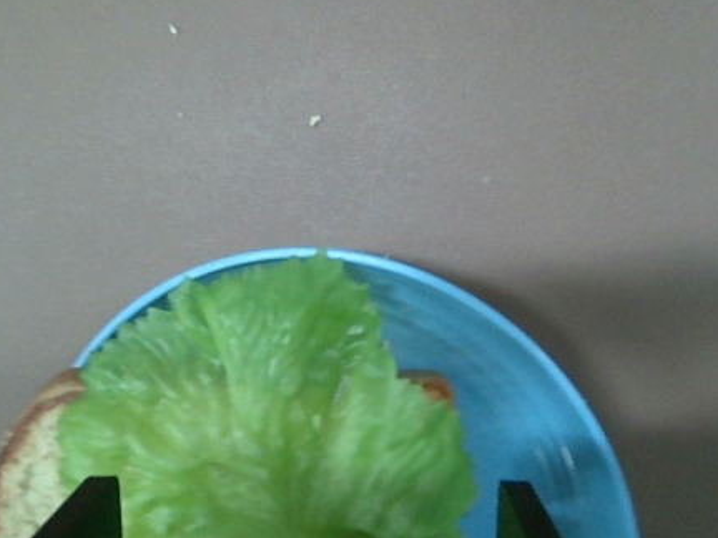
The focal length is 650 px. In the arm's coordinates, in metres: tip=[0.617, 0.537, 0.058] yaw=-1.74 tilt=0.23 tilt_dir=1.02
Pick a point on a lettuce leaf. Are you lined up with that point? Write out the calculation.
Lettuce leaf: pixel (296, 482)
Going straight down, the gripper lands at: (335, 467)
Error right in the image: about -0.011 m
Error up in the image: about -0.005 m
Image right, in the arm's axes = (cos(yaw), sin(yaw)) = (cos(-1.74), sin(-1.74)) = (-0.168, -0.986)
Image up, in the arm's axes = (-sin(yaw), cos(yaw)) = (0.986, -0.168)
Move = error right * image right + error up * image up = -0.011 * (-0.168, -0.986) + (-0.005) * (0.986, -0.168) = (-0.003, 0.012) m
New position = tip + move = (0.617, 0.537) + (-0.003, 0.012) = (0.614, 0.549) m
Distance to move = sqrt((-0.003)^2 + 0.012^2) = 0.012 m
Lined up (within 0.02 m)? 0.012 < 0.02, so yes
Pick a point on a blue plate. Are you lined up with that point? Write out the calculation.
Blue plate: pixel (532, 432)
Going straight down, the gripper lands at: (335, 467)
Error right in the image: about 0.057 m
Error up in the image: about 0.006 m
Image right, in the arm's axes = (cos(yaw), sin(yaw)) = (cos(-1.74), sin(-1.74)) = (-0.168, -0.986)
Image up, in the arm's axes = (-sin(yaw), cos(yaw)) = (0.986, -0.168)
Move = error right * image right + error up * image up = 0.057 * (-0.168, -0.986) + 0.006 * (0.986, -0.168) = (-0.004, -0.057) m
New position = tip + move = (0.617, 0.537) + (-0.004, -0.057) = (0.613, 0.480) m
Distance to move = sqrt((-0.004)^2 + (-0.057)^2) = 0.057 m
Lined up (within 0.02 m)? 0.057 >= 0.02, so no
